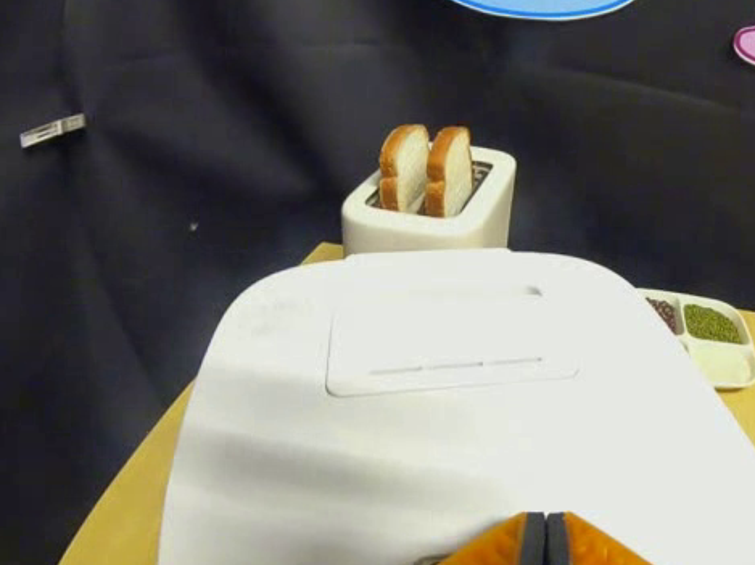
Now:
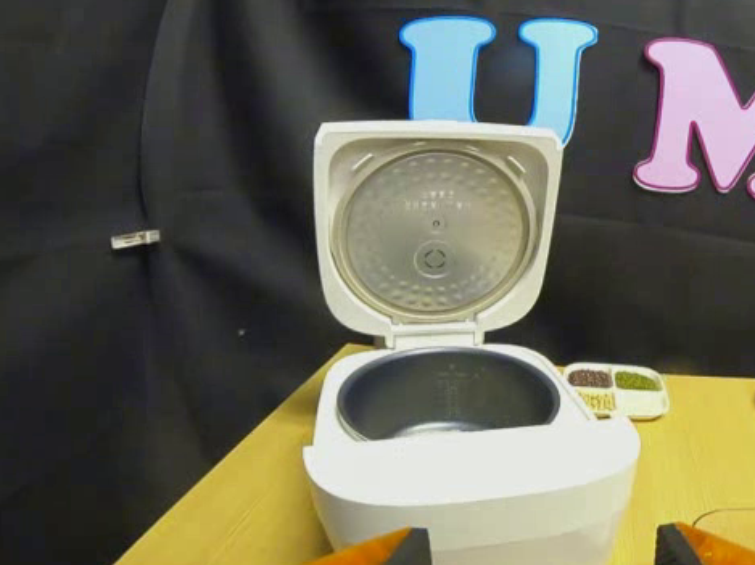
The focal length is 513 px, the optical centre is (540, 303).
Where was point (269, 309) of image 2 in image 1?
[223, 197]
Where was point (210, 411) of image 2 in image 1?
[162, 333]
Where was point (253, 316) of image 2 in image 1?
[204, 206]
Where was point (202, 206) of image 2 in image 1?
[137, 79]
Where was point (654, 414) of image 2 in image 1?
[741, 381]
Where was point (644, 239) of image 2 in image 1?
[736, 126]
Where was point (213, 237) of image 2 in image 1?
[151, 115]
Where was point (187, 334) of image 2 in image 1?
[127, 241]
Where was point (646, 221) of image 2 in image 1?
[742, 104]
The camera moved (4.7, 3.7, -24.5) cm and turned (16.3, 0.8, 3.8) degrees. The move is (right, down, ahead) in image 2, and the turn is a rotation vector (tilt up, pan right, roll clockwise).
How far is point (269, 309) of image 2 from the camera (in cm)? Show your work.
Match in image 1: (223, 197)
Lens distortion: too large to triangulate
Estimated depth ≈ 88.3 cm
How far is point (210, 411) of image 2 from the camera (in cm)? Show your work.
Match in image 1: (162, 333)
Lens distortion: too large to triangulate
Estimated depth ≈ 87.5 cm
